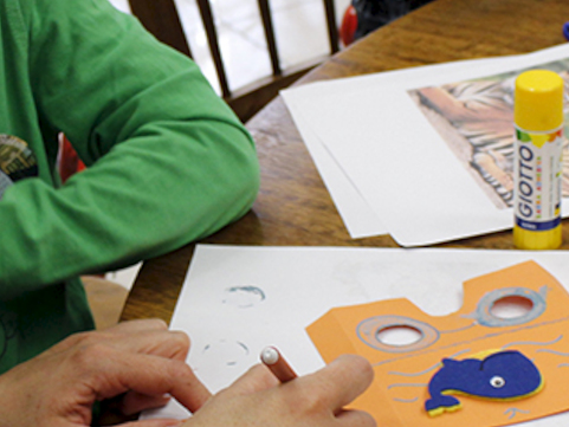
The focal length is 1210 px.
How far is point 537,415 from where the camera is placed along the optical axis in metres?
0.82

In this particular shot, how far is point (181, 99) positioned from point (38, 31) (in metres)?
0.14

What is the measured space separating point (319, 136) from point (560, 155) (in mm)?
263

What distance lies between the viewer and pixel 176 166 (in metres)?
0.99

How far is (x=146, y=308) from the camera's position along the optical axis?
0.93m

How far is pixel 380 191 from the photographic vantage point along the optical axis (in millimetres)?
1075

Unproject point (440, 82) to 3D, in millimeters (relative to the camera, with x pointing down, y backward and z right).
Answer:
(-131, -1241, 154)

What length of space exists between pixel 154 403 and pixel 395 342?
0.59ft

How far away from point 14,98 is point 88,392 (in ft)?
1.22

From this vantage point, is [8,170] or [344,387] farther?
[8,170]

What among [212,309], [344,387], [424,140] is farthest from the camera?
[424,140]

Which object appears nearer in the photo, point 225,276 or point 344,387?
point 344,387

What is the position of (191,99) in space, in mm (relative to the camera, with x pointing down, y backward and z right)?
(-99, -1054, -81)

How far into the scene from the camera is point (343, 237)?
101 centimetres

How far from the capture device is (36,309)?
3.49ft

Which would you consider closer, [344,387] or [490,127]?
[344,387]

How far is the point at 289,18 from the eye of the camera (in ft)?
10.7

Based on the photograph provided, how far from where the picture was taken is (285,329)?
902 mm

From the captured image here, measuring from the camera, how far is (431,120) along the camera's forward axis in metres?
1.18

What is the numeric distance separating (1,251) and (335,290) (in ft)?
0.86

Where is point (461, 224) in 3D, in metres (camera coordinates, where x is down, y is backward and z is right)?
(0.01, -1.03, 0.14)

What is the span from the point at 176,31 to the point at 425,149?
19.7 inches

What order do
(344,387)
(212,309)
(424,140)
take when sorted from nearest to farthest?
(344,387)
(212,309)
(424,140)
